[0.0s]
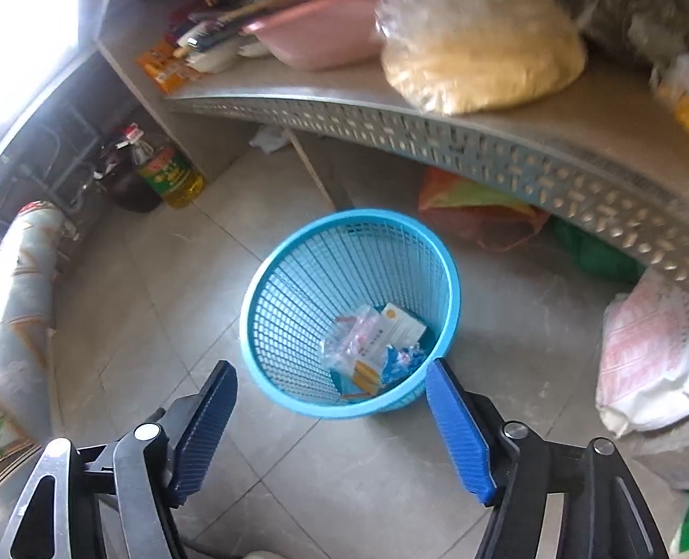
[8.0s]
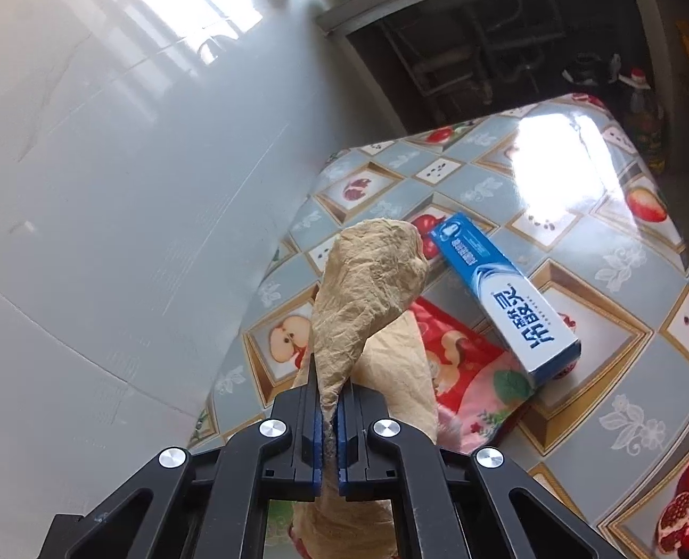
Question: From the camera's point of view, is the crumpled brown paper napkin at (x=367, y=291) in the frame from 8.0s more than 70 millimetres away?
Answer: yes

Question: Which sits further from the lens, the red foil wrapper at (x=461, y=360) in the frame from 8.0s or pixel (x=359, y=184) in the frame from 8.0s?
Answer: pixel (x=359, y=184) in the frame from 8.0s

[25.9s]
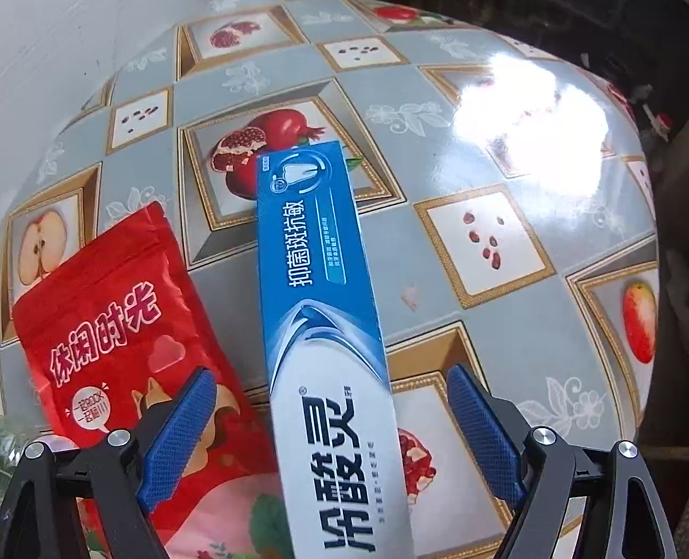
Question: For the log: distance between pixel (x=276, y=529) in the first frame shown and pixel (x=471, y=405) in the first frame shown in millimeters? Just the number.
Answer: 507

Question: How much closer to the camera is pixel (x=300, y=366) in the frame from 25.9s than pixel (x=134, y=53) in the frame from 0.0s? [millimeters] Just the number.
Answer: 504

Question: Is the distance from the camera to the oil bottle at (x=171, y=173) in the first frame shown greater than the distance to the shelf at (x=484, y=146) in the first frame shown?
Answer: yes

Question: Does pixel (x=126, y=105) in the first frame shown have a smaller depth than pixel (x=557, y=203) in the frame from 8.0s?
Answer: no

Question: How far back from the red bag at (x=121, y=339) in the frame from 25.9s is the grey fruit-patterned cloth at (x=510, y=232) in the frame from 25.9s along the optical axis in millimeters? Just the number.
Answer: 30

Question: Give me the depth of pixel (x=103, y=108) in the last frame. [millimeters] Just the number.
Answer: 221

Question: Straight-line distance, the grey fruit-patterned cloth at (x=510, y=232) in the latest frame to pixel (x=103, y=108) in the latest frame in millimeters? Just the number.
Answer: 359

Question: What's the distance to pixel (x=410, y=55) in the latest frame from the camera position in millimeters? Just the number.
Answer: 235

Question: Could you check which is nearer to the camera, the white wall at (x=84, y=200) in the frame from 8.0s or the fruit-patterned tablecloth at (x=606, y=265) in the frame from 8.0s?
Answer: fruit-patterned tablecloth

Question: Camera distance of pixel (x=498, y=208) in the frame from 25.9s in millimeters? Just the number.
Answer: 176

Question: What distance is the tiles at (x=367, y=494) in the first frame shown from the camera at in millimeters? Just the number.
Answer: 406

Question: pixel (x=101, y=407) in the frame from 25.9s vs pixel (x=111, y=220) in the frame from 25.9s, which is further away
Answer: pixel (x=111, y=220) in the frame from 25.9s

